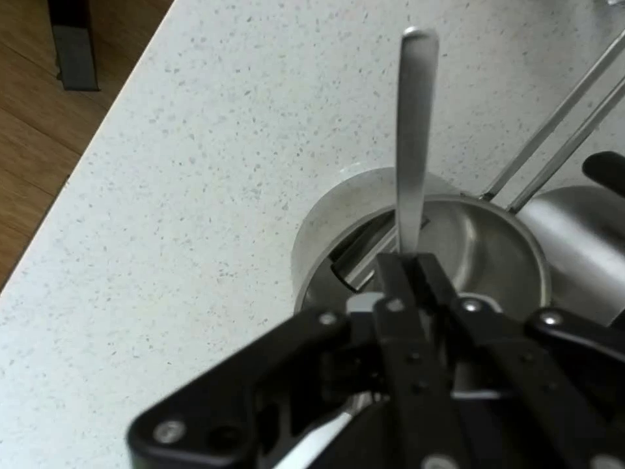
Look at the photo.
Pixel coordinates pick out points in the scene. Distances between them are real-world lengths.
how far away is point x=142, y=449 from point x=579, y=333 Approx. 9.8 centimeters.
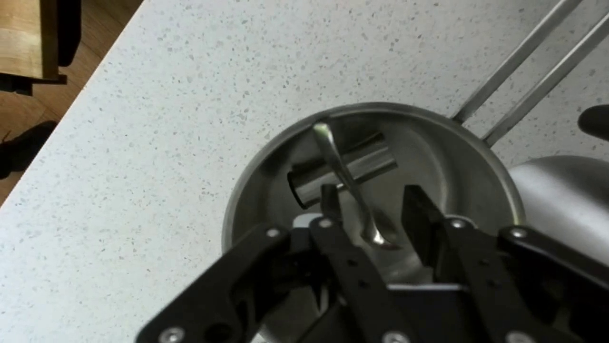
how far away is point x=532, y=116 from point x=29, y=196 Approx. 43.3 centimeters.
